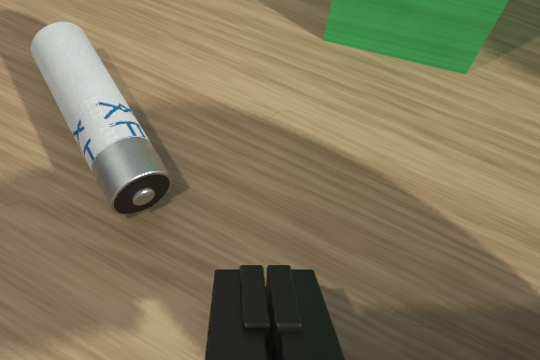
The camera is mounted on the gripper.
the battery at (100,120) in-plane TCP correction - Left: 4.2cm, up: 2.5cm.
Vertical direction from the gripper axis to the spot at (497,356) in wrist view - Down.
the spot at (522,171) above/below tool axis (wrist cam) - Up: 0.5cm.
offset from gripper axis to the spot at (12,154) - Left: 7.2cm, up: 1.0cm.
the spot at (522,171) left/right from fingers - Right: 8.3cm.
